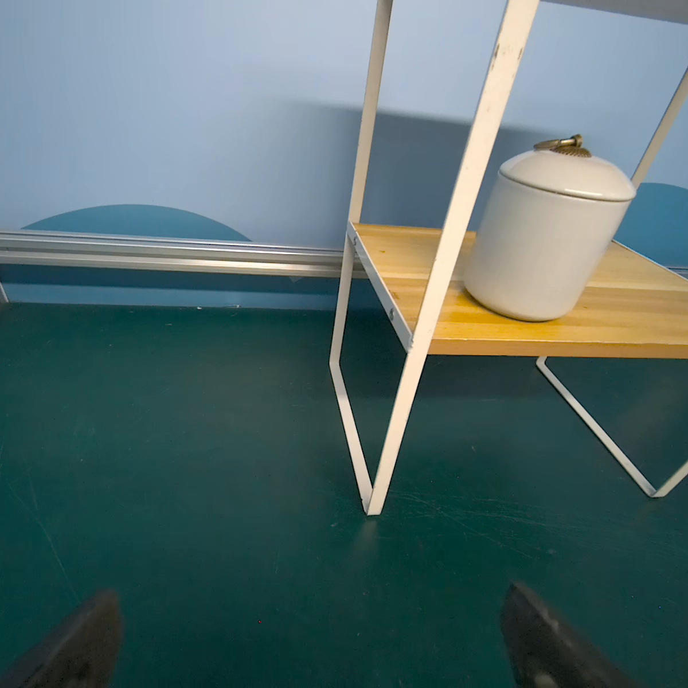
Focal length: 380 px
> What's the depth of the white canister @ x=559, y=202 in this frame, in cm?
20.7 centimetres
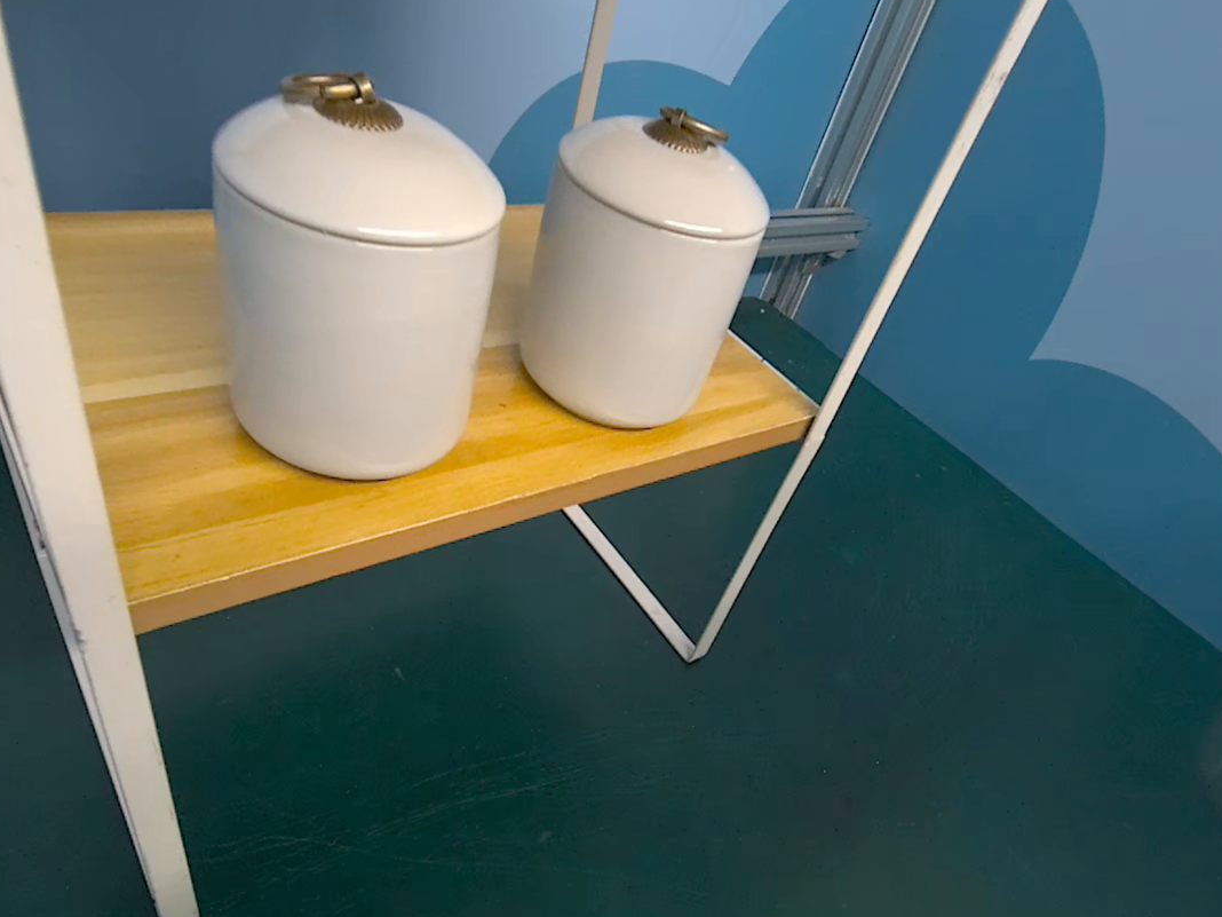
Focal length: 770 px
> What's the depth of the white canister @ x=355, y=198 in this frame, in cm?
17.8 centimetres
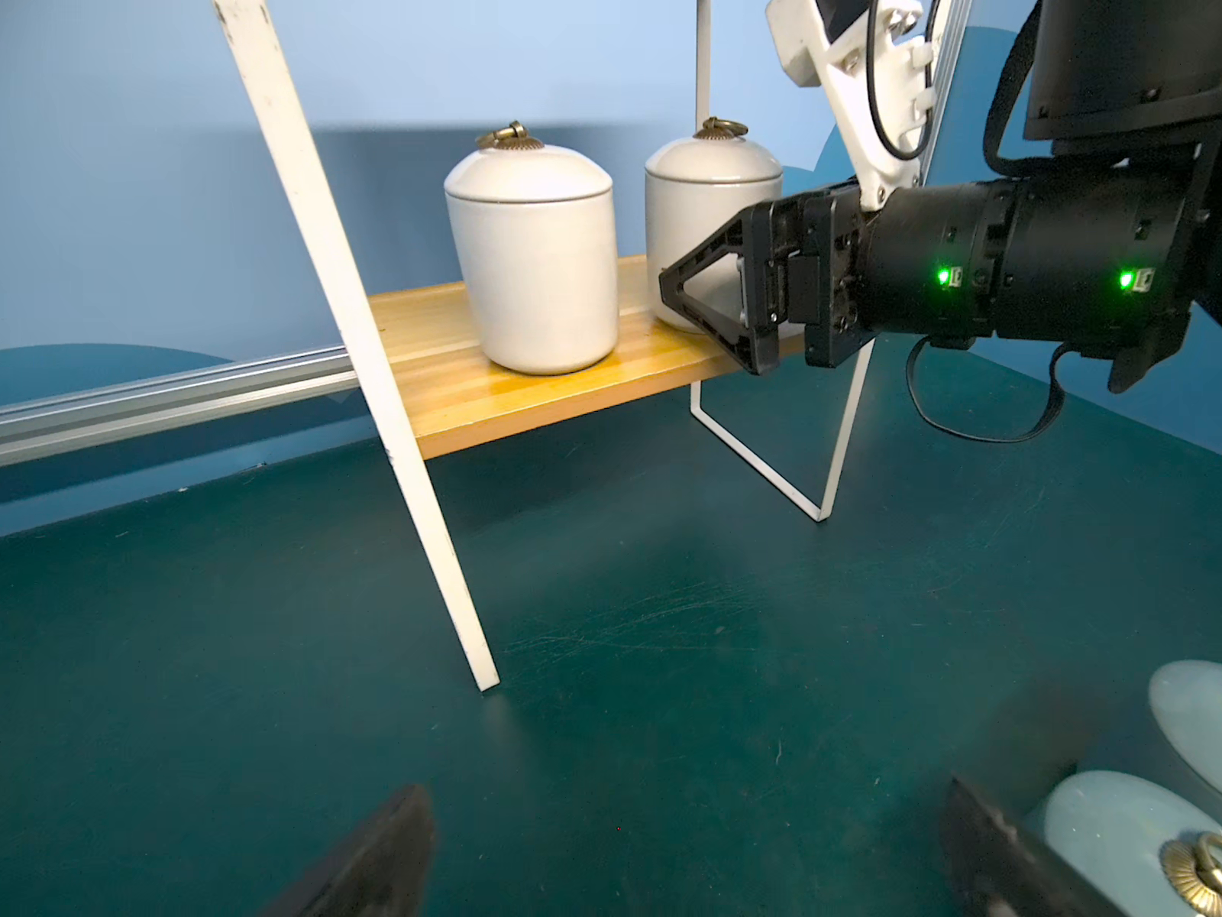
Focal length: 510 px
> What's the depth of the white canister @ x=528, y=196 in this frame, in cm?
20.8 centimetres
